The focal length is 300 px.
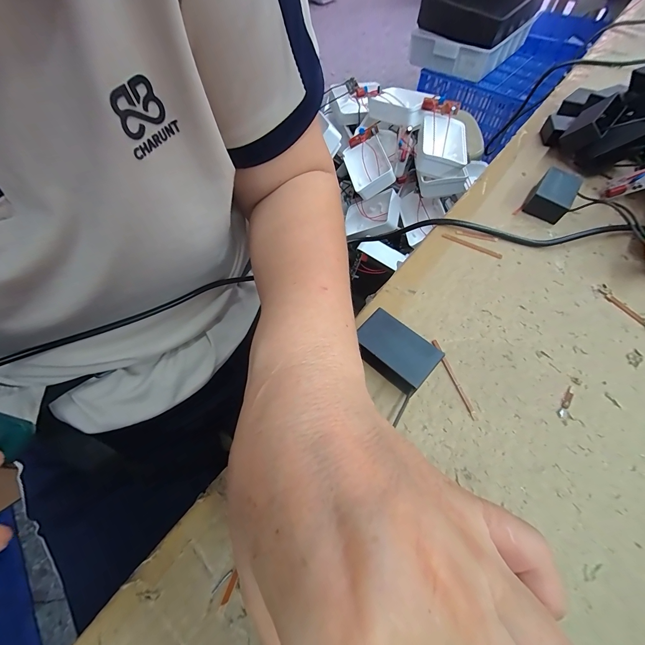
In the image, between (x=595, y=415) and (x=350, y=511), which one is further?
(x=595, y=415)

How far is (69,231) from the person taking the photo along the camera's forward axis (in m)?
0.147

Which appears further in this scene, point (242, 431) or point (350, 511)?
point (242, 431)

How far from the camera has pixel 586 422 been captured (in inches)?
6.66

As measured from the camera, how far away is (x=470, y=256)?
234 mm

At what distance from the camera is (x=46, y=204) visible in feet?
0.459

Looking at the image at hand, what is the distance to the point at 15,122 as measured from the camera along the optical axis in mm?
122

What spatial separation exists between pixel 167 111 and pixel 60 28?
0.134 ft

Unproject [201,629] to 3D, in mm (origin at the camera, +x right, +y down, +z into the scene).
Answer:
(-51, 129, 126)

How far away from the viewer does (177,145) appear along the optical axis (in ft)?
0.510

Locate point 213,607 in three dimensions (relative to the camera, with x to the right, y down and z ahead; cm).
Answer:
(-4.7, 12.3, 13.0)

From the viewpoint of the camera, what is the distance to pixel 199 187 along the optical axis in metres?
0.172

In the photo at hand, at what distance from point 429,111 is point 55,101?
1.305 ft

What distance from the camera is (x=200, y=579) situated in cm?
13.5

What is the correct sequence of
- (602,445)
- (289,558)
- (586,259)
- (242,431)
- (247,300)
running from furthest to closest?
(247,300) > (586,259) > (602,445) > (242,431) > (289,558)

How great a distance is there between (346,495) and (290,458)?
2.0 centimetres

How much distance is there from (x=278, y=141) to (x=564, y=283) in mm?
225

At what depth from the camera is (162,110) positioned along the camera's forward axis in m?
0.144

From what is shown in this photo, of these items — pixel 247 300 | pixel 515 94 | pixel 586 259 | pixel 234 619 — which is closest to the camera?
pixel 234 619

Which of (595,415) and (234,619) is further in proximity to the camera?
(595,415)

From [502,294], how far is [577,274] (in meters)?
0.067

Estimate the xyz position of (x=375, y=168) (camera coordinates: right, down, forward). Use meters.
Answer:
(0.077, -0.222, 0.431)

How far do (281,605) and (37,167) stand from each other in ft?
0.615
